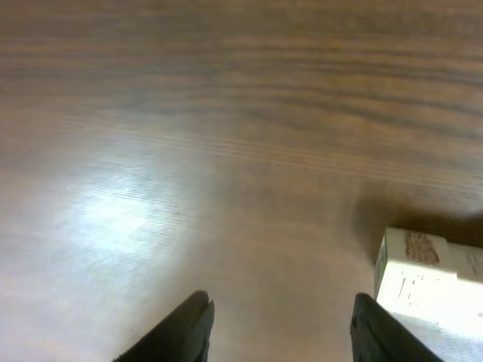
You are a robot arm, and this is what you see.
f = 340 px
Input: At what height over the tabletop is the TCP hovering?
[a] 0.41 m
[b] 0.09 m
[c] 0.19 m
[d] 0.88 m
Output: b
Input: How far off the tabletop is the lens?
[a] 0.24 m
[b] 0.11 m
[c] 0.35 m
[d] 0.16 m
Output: d
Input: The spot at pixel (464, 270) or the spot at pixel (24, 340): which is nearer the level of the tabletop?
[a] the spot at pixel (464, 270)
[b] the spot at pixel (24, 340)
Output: b
